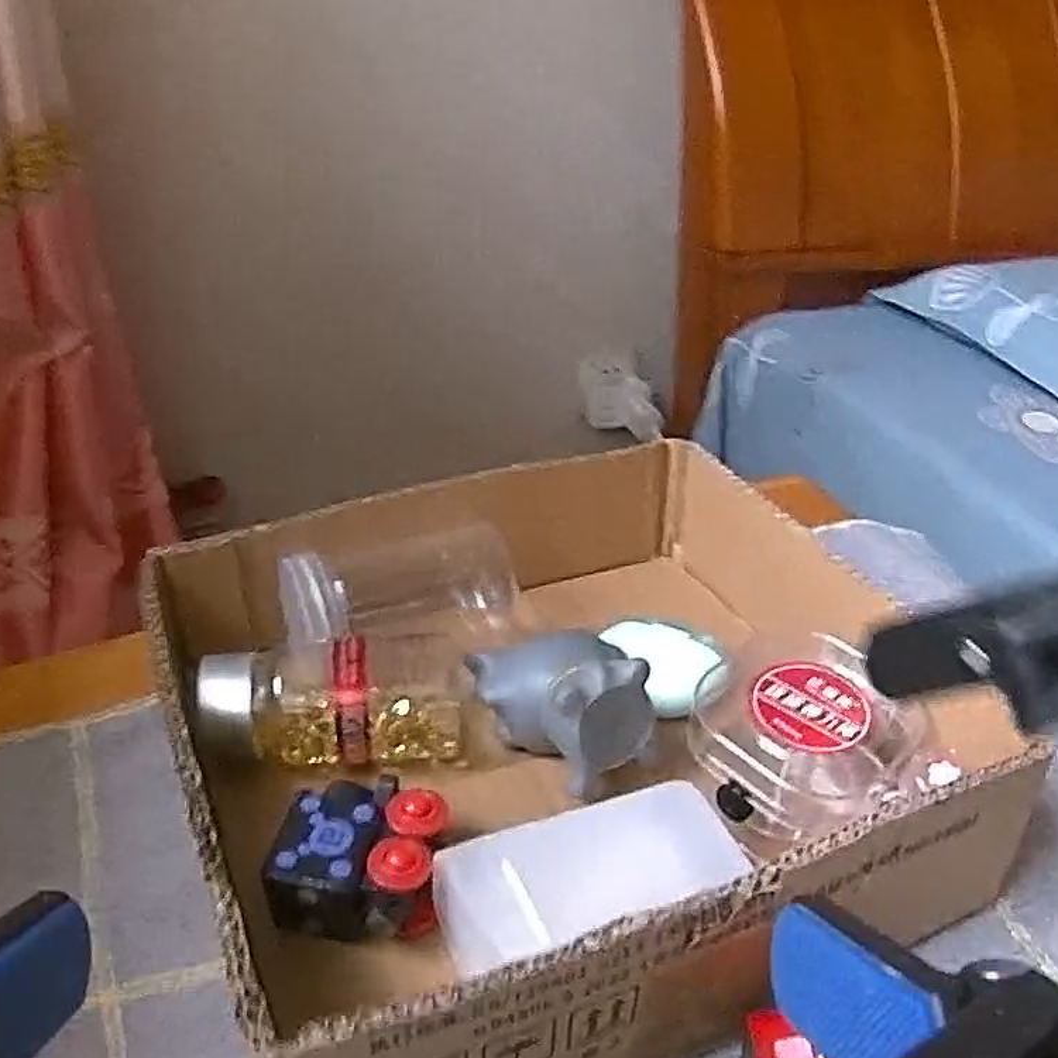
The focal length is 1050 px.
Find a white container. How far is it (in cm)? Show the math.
Location: (587, 893)
Endpoints: (440, 920), (724, 824)
Span in pixels = sqrt((724 - 440)^2 + (920 - 824)^2) = 300 px
Physical span ≈ 8.8 cm
Depth = focal length * physical span / span in pixels = 1050 * 8.8 / 300 = 30.8 cm
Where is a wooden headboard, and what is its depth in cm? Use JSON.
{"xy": [982, 117], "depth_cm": 108.9}
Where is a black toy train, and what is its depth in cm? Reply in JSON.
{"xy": [347, 858], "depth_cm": 30.8}
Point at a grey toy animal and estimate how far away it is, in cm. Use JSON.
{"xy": [573, 703], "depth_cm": 33.8}
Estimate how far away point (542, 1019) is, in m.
0.25
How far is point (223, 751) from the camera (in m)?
0.37
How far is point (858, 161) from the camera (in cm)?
106.5
